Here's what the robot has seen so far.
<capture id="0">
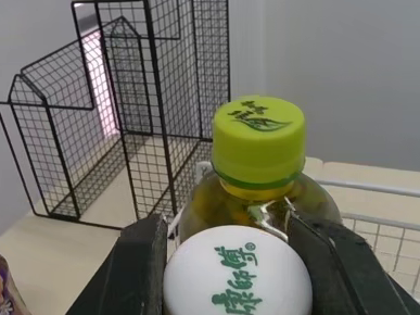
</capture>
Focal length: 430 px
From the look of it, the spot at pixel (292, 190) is 12cm from the camera.
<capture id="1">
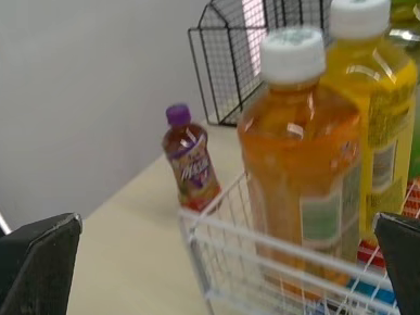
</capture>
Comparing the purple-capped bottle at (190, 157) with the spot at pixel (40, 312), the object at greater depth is the purple-capped bottle at (190, 157).
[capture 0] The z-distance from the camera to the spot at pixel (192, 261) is 8cm.
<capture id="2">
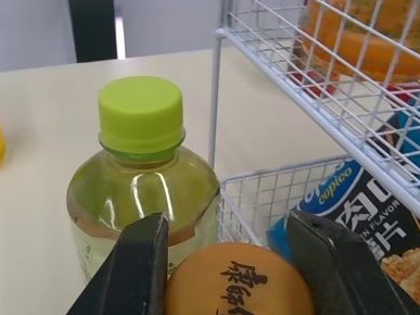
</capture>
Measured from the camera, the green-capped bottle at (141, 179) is 15cm away.
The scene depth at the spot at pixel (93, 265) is 17cm.
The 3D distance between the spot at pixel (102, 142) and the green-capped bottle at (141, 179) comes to 2cm.
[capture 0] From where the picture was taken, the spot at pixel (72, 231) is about 57cm away.
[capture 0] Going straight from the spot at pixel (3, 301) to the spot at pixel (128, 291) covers 36cm.
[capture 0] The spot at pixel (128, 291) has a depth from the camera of 7cm.
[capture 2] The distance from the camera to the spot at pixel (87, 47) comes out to 71cm.
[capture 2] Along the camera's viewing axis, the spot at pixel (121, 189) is 15cm out.
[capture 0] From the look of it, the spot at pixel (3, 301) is 36cm from the camera.
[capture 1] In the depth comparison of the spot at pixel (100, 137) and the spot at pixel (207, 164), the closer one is the spot at pixel (207, 164).
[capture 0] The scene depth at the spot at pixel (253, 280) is 8cm.
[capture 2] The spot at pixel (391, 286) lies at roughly 7cm from the camera.
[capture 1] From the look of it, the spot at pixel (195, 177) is 54cm from the camera.
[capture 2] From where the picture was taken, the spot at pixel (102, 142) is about 15cm away.
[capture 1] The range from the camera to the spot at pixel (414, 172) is 33cm.
